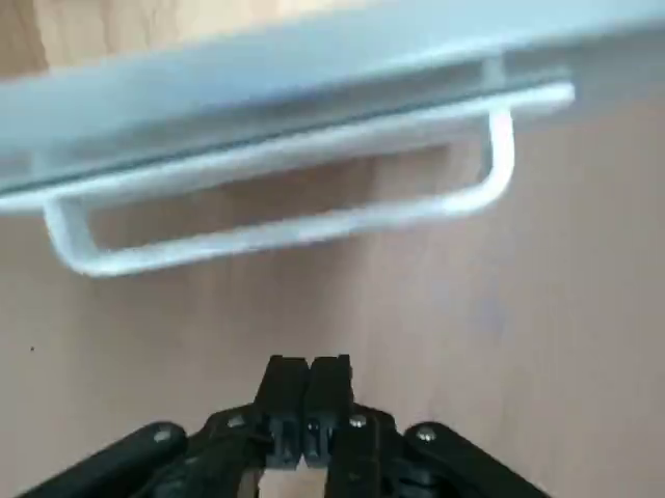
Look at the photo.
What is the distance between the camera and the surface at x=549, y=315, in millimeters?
385 millimeters

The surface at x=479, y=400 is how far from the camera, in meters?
0.401 meters

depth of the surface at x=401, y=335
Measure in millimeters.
402 millimeters

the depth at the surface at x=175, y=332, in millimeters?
425 millimeters

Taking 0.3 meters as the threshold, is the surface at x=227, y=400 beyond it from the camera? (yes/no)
yes

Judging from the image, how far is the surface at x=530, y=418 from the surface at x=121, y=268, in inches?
15.9 inches

